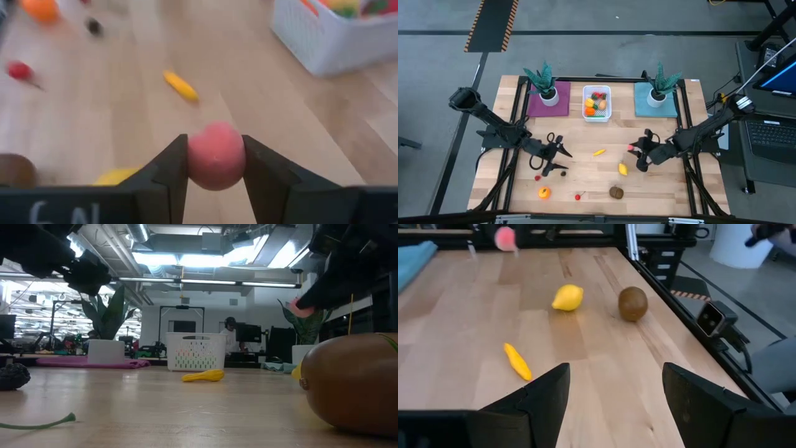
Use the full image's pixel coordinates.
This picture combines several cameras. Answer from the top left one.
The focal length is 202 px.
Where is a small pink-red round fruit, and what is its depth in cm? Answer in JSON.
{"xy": [215, 155], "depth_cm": 9.3}
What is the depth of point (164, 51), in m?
0.321
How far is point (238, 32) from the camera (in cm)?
33.6
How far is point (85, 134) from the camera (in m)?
0.246
